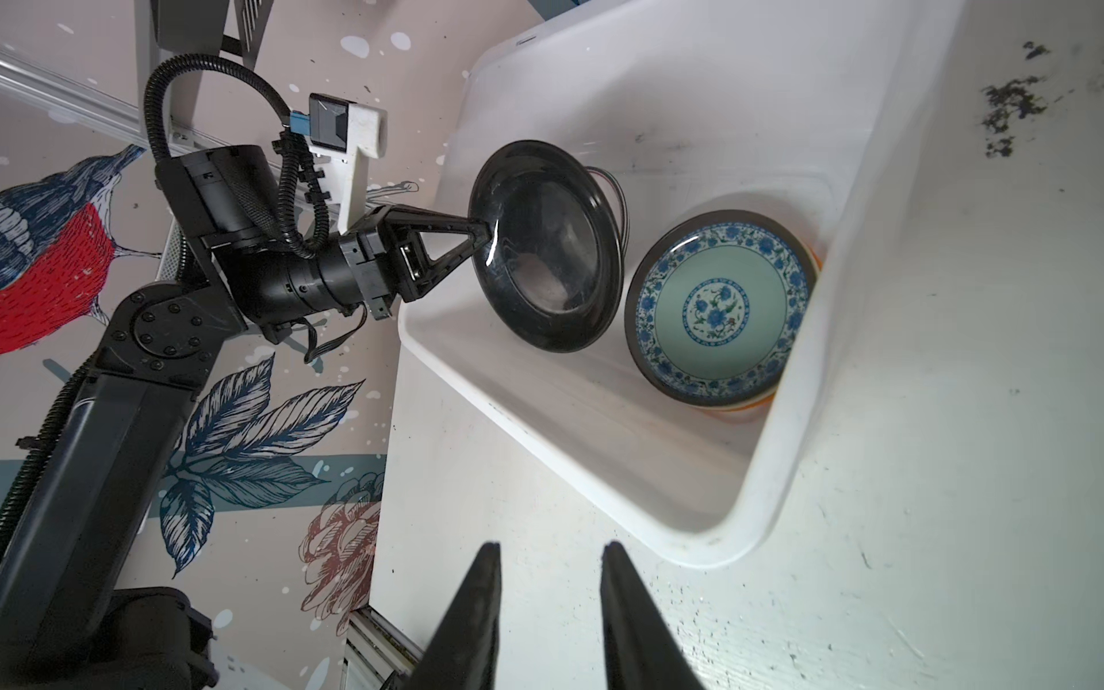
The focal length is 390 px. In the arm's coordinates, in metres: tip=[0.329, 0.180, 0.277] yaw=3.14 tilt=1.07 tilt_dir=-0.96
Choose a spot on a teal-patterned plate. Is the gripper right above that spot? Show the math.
Teal-patterned plate: at (722, 281)
Where the gripper would land: (735, 524)
Offset right in the picture ≈ -0.031 m
Offset up in the picture ≈ 0.165 m
Picture right, in the arm's axes = (cos(yaw), sin(yaw)) = (cos(3.14), sin(3.14)) = (-1.000, 0.002)
Picture up, in the arm's axes = (-sin(yaw), cos(yaw)) = (-0.002, -1.000)
Move = offset right × picture right + offset up × picture up = -0.031 × (-1.000, 0.002) + 0.165 × (-0.002, -1.000) = (0.031, -0.165) m
Target = tip + move = (0.329, 0.180) + (0.031, -0.165) = (0.360, 0.015) m
Distance to move = √(0.031² + (-0.165)²) = 0.168 m
Lined up (within 0.02 m)? 0.168 ≥ 0.02, so no
